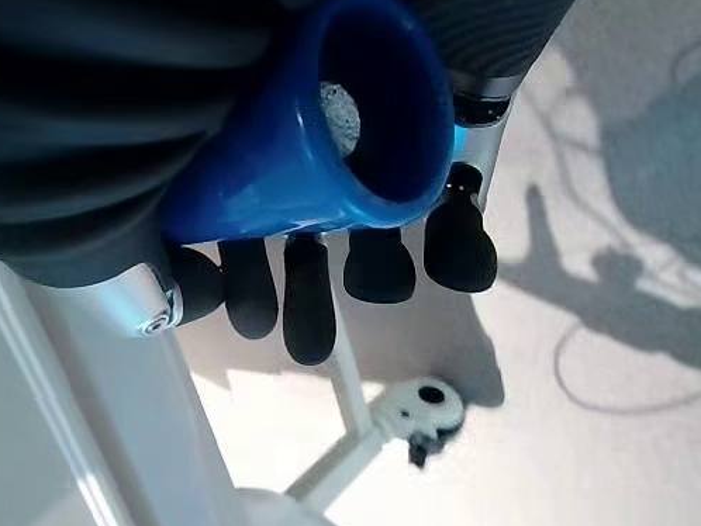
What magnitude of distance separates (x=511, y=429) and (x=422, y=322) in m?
0.20

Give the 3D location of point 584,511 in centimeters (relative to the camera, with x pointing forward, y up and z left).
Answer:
(62.9, -35.4, -33.3)

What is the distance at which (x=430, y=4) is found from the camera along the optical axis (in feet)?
0.23

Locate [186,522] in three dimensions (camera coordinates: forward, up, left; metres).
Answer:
(0.208, -0.131, 0.083)

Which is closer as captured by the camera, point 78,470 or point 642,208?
point 78,470

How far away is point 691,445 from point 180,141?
68.7 cm

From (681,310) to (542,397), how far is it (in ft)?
0.65

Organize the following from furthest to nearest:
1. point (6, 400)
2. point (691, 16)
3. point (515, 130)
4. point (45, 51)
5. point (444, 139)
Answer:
point (515, 130) → point (691, 16) → point (6, 400) → point (444, 139) → point (45, 51)

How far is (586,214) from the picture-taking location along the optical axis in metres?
0.53

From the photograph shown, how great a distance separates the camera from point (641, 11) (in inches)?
17.84

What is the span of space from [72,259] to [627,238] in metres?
0.56

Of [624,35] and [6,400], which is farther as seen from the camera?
[624,35]

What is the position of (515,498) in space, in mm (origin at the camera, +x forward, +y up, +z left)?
(681, -367, -256)

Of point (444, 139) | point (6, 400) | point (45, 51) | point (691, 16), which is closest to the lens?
point (45, 51)

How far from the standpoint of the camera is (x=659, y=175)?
0.48 meters

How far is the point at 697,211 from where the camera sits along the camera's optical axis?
47.9 cm

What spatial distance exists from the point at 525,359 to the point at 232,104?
0.63 meters

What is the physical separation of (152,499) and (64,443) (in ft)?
0.17

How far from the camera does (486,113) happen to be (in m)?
0.12

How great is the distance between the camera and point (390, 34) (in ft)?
0.23

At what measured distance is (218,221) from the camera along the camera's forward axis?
86mm

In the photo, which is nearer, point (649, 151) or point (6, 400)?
point (6, 400)

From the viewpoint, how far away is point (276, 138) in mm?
62
